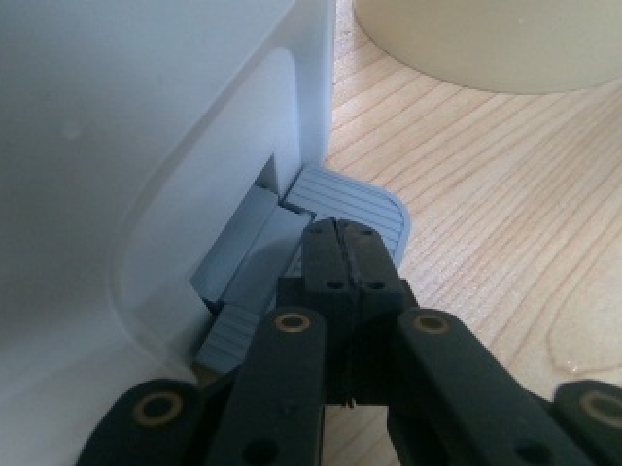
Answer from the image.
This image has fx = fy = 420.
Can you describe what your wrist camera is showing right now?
My dark gripper is pointing down at a grey-blue pedal with a ridged surface, which sticks out from the base of a pale, smooth plastic body. Both rest on a light wood-grain surface. Part of a cream-coloured rounded object shows at the top right.
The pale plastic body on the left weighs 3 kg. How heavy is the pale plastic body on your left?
3 kg
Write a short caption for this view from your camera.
Gripper over a grey-blue pedal
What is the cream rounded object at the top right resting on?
It is resting on the light wood-grain surface.
How far is point (337, 202) from where the picture was taken? Say it as you would aloud.
eleven centimetres
